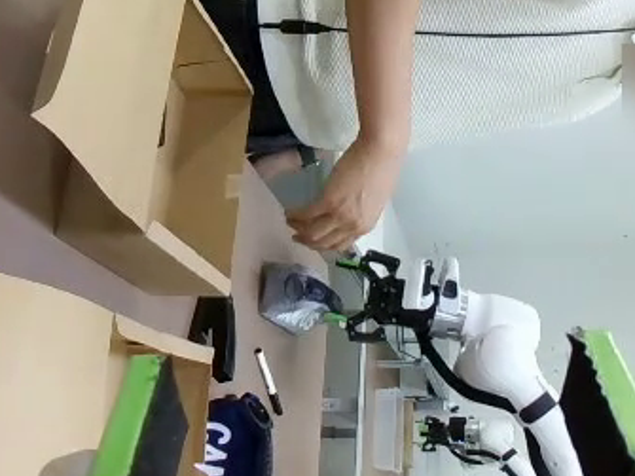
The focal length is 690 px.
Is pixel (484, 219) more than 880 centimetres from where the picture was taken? No
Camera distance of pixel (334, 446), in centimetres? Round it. Around 201 centimetres.
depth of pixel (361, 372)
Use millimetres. That's 2104 millimetres.
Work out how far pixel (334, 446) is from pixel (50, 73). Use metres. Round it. About 1.83 metres, straight-line.
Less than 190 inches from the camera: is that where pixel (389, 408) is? Yes
